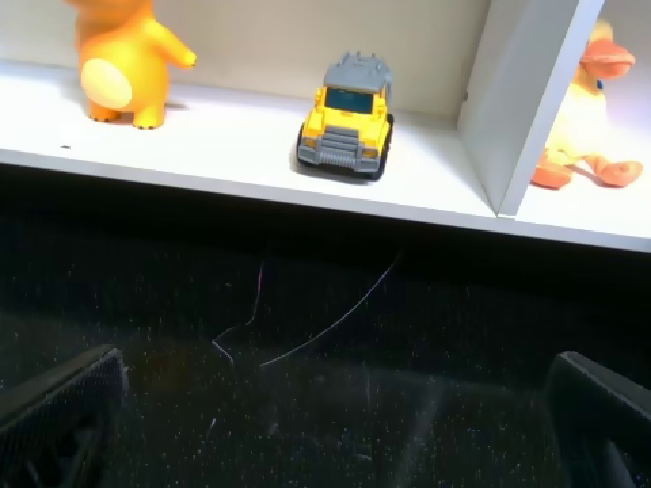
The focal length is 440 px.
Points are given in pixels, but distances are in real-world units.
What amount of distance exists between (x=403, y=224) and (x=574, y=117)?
0.175m

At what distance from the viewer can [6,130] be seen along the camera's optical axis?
1.047 feet

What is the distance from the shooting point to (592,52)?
344 mm

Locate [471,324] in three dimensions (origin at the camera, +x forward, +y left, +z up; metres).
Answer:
(0.348, -0.114, -0.063)

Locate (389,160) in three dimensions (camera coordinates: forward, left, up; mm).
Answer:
(353, -51, 67)

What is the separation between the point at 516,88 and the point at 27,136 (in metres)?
0.352

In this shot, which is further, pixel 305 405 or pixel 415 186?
pixel 415 186

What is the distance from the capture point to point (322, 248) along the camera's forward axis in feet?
1.334

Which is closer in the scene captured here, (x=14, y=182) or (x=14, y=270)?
(x=14, y=270)

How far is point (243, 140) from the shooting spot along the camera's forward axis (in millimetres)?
354

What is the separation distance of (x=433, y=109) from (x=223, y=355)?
0.327 meters

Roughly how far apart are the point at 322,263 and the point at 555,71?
0.732 feet

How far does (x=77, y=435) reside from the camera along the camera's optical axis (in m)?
0.085

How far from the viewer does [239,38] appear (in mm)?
434

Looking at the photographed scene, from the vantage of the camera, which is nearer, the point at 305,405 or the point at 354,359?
the point at 305,405

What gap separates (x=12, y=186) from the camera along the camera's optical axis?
0.435 metres

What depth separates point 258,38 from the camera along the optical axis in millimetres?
433

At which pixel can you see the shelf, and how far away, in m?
(212,167), 0.307 m

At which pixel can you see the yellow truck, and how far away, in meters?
(346, 119), 0.291 meters
